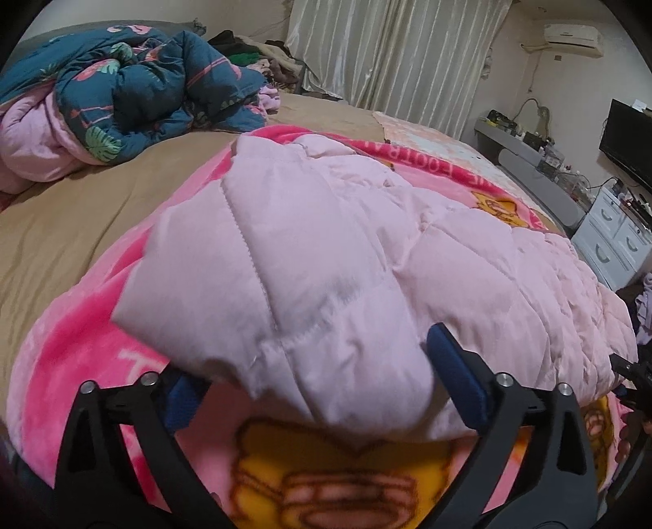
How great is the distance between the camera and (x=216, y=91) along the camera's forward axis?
0.539 metres

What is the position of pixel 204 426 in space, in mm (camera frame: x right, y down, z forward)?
(-80, 111, 124)

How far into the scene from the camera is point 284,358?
0.264 ft

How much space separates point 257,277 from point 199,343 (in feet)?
0.101

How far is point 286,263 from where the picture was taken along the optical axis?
0.293ft

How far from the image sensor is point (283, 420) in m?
0.141

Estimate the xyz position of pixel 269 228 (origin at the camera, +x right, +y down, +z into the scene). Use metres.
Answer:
(-0.021, -0.012, 0.094)

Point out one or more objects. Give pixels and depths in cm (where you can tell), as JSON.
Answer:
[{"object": "TV", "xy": [632, 143]}, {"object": "curtains", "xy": [391, 53], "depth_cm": 182.4}, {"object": "pale pink quilted puffer jacket", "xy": [326, 252], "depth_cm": 10.0}, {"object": "bright pink cartoon blanket", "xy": [81, 346]}, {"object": "dark blue floral duvet", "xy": [134, 86]}]

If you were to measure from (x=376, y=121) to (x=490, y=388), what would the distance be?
1.346 meters

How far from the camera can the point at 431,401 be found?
0.292 feet

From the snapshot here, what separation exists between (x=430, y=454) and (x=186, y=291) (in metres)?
0.195

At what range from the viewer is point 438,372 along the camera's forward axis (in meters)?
0.090

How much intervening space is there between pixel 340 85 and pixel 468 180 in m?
2.284

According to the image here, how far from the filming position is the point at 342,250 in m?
0.106

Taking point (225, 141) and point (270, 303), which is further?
point (225, 141)

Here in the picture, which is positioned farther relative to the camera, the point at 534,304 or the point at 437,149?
the point at 437,149

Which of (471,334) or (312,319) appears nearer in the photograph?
(312,319)

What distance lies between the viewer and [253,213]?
0.095 m
